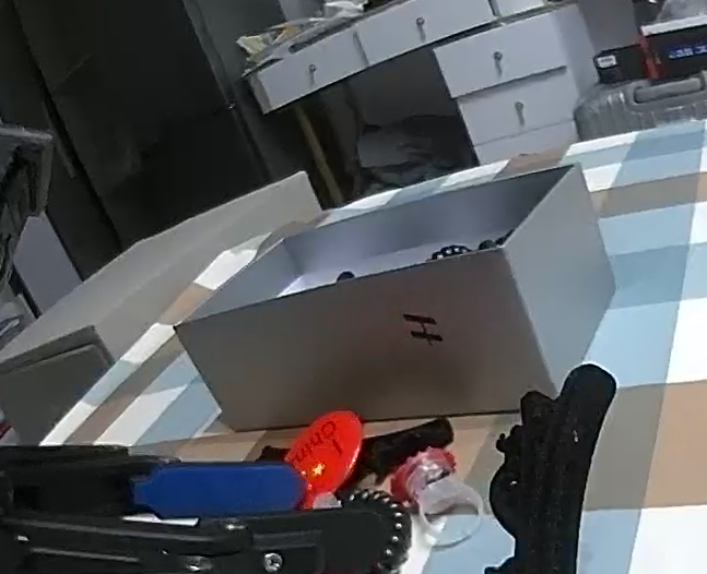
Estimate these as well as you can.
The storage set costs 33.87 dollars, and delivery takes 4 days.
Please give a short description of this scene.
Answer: An open container stands on a table covered with a checked cloth, with a few small objects lying in front of it. Black mechanical parts reach in from the bottom of the view. Behind the table is a room with white drawers and a dark cabinet or door.
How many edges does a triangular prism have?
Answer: Nine edges
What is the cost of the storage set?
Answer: 33.87 dollars
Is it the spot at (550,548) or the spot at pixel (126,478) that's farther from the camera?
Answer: The spot at pixel (126,478) sits farther back.
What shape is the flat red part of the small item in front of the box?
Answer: A rounded oval
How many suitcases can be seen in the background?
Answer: There is one suitcase in the background.
